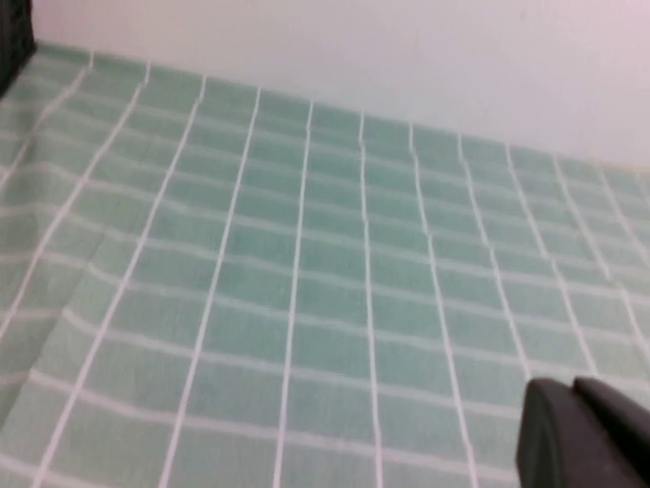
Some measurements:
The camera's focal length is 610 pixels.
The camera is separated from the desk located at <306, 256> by 41 cm.
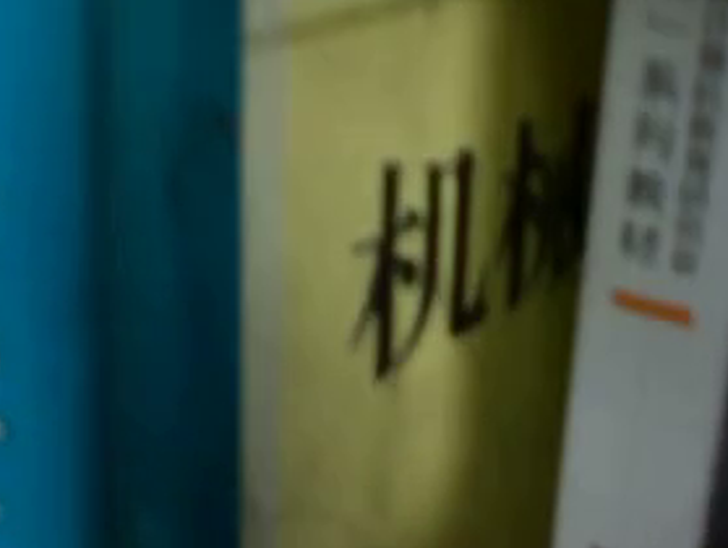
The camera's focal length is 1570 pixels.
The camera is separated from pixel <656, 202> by 10 cm.
